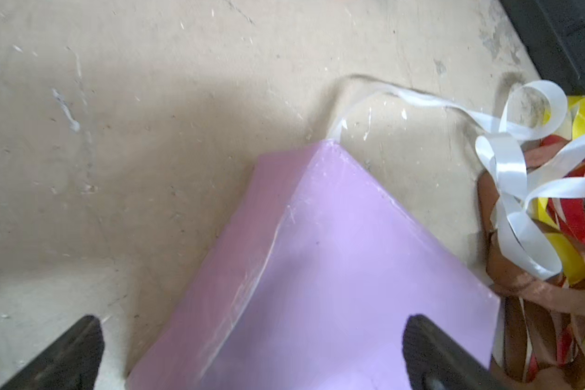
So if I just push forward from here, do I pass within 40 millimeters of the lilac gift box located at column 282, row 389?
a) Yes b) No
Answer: a)
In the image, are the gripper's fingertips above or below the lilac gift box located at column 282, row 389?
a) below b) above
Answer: b)
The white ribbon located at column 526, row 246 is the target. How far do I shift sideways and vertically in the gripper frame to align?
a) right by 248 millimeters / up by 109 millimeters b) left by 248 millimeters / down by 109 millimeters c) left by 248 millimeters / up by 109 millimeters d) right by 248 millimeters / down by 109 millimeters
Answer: d)
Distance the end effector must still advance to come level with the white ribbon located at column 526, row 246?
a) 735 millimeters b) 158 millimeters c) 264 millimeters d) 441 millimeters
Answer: b)
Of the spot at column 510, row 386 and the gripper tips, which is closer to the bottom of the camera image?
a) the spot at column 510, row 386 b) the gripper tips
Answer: a)
